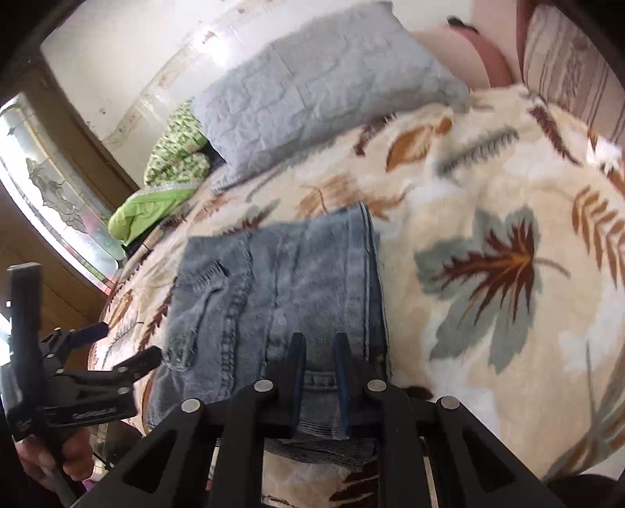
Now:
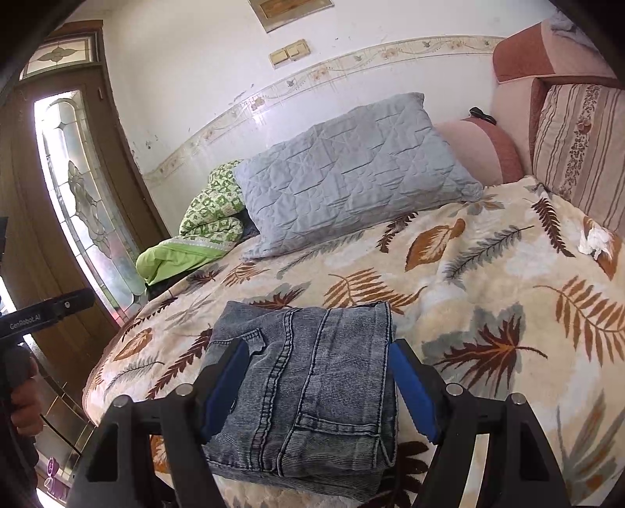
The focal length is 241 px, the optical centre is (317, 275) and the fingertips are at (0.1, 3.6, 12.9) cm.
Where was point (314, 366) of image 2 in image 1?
[276, 296]
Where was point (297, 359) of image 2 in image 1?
[258, 290]
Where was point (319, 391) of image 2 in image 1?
[285, 330]
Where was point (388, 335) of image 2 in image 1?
[368, 245]
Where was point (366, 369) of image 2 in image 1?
[341, 292]
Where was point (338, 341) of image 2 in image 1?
[303, 260]
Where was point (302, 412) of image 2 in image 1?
[268, 360]
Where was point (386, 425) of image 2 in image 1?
[375, 369]
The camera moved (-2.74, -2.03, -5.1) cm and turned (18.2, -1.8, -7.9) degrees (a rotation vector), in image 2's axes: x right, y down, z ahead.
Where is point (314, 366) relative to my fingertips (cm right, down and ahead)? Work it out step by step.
In image 1: (276, 296)
Lens distortion: small
With the camera's turn undone = (276, 296) rotated by (-18.2, 1.8, 7.9) degrees = (273, 372)
Shift in x = 273 - 314 = -41 px
Pixels from centre = 273 - 317 = -44 px
Depth = (focal length * move right - pixels from centre * move ahead) / shift = (241 * (-2.74) - (-44) * (-5.1)) / (-41) = (-660.34 - 224.4) / (-41) = -884.74 / (-41) = 21.6 cm
Right of the camera: about -0.3 cm
Down from the camera: about 8.6 cm
From the fingertips = (right, down, depth) - fingertips = (-0.3, 8.6, 21.6) - (0.1, 3.6, 12.9) = (-0.4, 5.0, 8.7) cm
Would closing now pinch that exact spot? no
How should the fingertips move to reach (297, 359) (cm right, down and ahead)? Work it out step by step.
In image 1: (258, 290)
Lens distortion: small
With the camera's turn undone = (258, 290) rotated by (-18.2, 1.8, 7.9) degrees = (255, 362)
Shift in x = 255 - 297 = -42 px
Pixels from centre = 255 - 317 = -62 px
Depth = (focal length * move right - pixels from centre * move ahead) / shift = (241 * (-2.74) - (-62) * (-5.1)) / (-42) = (-660.34 - 316.2) / (-42) = -976.54 / (-42) = 23.3 cm
Right of the camera: about -1.9 cm
Down from the camera: about 8.5 cm
From the fingertips = (right, down, depth) - fingertips = (-1.9, 8.5, 23.3) - (0.1, 3.6, 12.9) = (-2.0, 4.9, 10.4) cm
Would closing now pinch that exact spot? no
